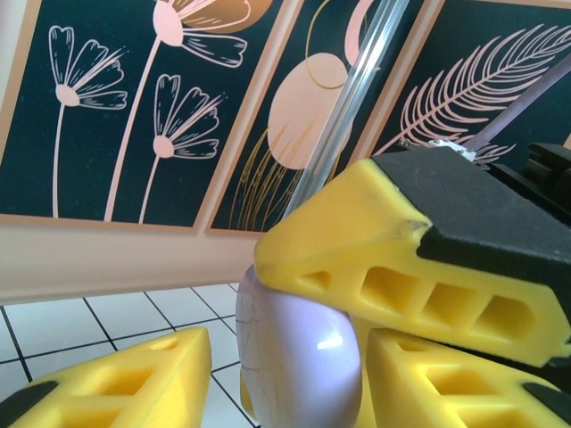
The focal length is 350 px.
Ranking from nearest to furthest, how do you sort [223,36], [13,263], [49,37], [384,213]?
[384,213], [49,37], [13,263], [223,36]

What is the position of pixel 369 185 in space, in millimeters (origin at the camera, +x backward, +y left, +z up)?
(-81, -20, 7)

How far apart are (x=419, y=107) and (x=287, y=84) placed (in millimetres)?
276

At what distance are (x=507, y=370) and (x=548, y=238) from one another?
2.6cm

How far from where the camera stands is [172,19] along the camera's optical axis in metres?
0.470

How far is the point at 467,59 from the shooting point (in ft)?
2.205

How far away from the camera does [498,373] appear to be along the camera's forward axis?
0.066 m

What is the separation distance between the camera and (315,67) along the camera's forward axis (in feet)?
2.298

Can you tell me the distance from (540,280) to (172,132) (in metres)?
0.550

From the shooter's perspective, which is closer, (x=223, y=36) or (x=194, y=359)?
(x=194, y=359)

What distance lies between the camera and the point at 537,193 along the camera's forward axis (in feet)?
0.322

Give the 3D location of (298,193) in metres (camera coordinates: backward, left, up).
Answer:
(-0.844, -0.035, 0.053)

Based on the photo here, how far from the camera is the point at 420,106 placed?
0.718m

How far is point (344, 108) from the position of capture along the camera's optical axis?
2.621ft

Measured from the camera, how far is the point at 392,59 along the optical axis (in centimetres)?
76.0

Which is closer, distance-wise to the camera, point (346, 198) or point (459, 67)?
point (346, 198)

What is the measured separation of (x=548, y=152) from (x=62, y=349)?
50.6 cm

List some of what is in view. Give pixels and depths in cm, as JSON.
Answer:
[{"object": "case", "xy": [299, 348], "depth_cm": 7.2}]
